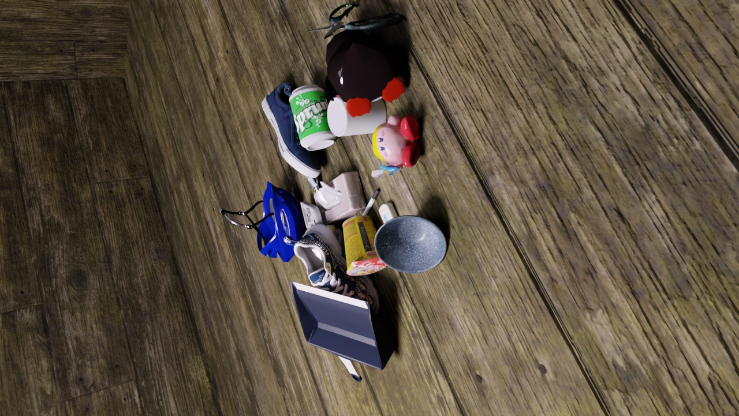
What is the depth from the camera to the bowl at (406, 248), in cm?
102.1
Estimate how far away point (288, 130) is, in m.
1.29
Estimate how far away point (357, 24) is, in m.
1.03
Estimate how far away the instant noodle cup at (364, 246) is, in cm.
117.3
